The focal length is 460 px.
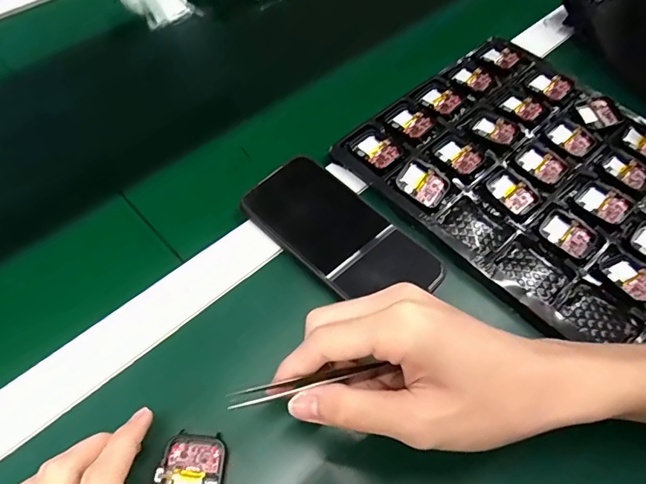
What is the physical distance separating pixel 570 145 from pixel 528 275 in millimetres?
158

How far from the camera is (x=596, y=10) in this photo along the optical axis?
1.671 feet

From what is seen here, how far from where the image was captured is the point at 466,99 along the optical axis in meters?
0.462

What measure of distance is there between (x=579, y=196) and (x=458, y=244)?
5.15 inches

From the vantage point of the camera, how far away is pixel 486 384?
0.213 metres

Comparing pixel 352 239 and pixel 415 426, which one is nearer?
pixel 415 426

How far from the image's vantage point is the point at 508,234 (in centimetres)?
37.9

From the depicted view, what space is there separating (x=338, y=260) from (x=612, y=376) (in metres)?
0.190

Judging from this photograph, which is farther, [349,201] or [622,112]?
[622,112]

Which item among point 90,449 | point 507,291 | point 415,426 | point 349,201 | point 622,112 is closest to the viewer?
point 415,426

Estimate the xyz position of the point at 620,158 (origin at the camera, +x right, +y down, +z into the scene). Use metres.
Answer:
(0.277, -0.077, 0.430)

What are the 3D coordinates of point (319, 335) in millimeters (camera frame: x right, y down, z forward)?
(-2, 50, 238)

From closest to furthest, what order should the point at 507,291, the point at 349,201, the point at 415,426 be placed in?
the point at 415,426
the point at 507,291
the point at 349,201

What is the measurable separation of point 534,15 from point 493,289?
2.823 feet

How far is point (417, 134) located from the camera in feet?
1.412

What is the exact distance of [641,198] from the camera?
400 millimetres

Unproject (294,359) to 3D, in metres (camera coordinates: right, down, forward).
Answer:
(-0.015, 0.064, 0.243)

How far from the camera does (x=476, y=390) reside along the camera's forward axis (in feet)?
0.697

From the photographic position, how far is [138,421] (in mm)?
254

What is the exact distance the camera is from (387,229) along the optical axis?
369mm

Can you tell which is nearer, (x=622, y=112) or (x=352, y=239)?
(x=352, y=239)

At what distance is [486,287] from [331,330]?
170 millimetres

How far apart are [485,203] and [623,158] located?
0.494 feet
